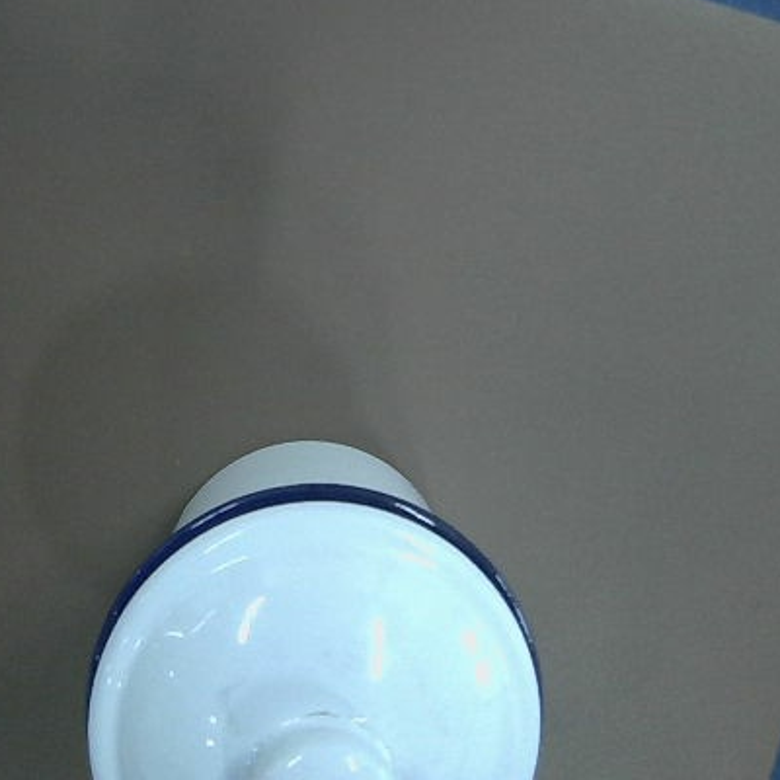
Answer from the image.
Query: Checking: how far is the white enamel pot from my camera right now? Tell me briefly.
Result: 19.7 cm or so.
